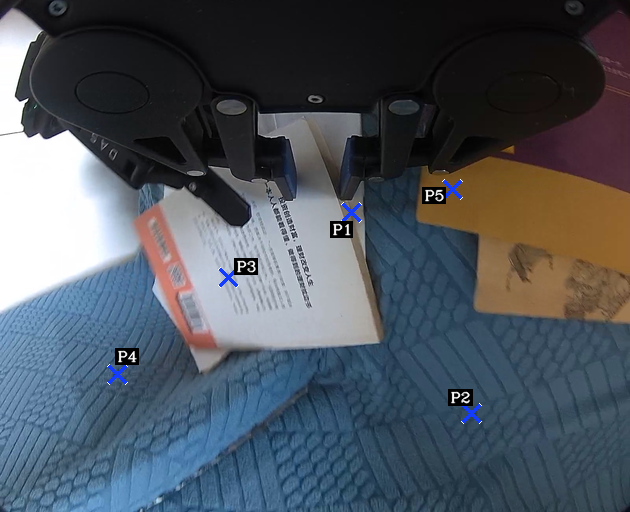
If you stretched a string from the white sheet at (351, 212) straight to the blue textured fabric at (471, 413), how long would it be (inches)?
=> 5.7 in
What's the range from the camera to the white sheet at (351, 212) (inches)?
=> 6.8 in
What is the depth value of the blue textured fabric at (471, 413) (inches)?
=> 5.7 in
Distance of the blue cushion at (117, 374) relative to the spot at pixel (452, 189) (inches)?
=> 11.3 in
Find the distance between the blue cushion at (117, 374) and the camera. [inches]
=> 8.2 in
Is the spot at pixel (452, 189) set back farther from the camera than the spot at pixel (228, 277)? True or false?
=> False
